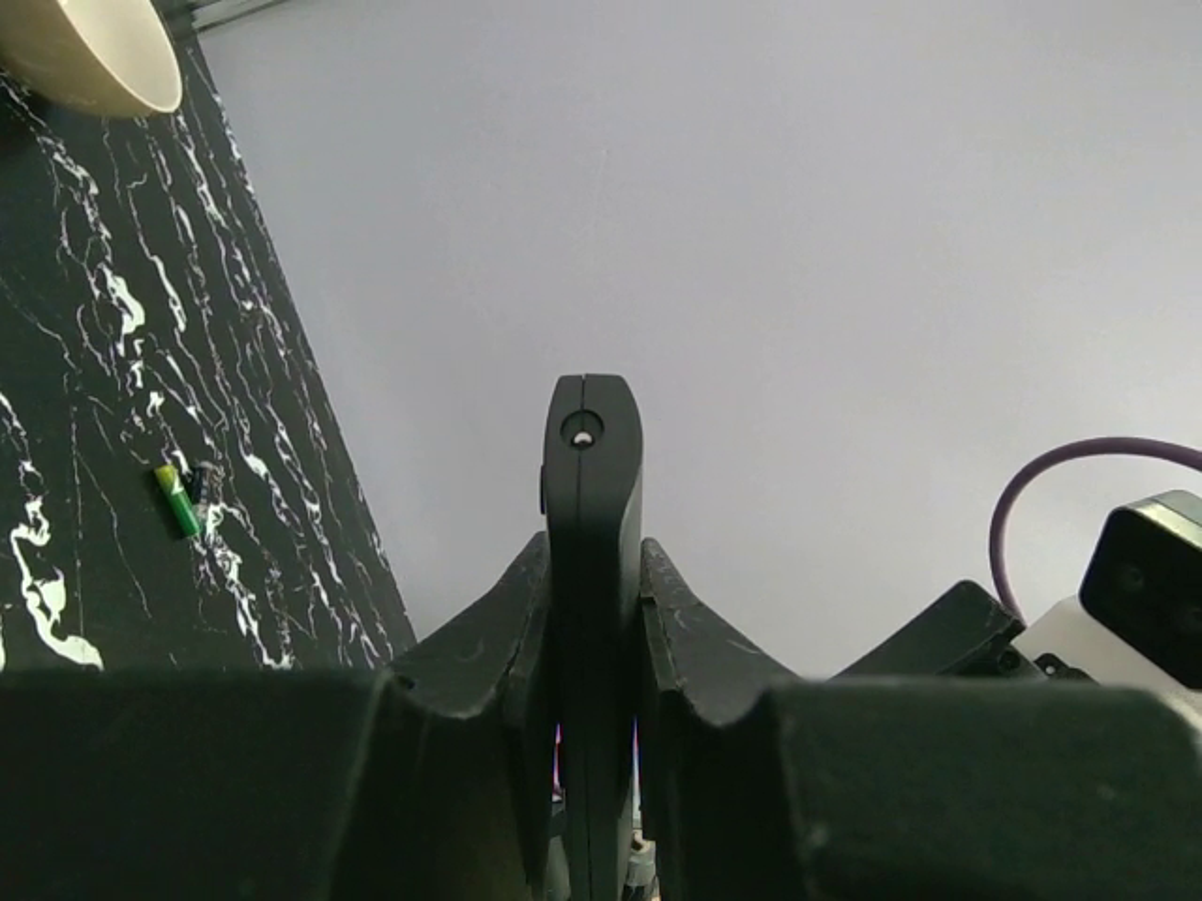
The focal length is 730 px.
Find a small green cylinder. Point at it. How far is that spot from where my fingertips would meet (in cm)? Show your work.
Where the fingertips would meet: at (594, 552), depth ≈ 14.9 cm
Small green cylinder: at (169, 477), depth ≈ 41.4 cm
Forward = object depth - fingertip depth = 41.4 - 14.9 = 26.5 cm
Right of the fingertips ≈ -24.6 cm
Down from the fingertips ≈ -0.8 cm
Distance = √(forward² + right² + down²) = √(26.5² + (-24.6)² + (-0.8)²) = 36.2 cm
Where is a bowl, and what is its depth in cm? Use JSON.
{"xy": [61, 64], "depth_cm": 38.1}
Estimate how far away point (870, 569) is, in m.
0.794
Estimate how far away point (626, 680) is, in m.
0.109
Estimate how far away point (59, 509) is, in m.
0.339
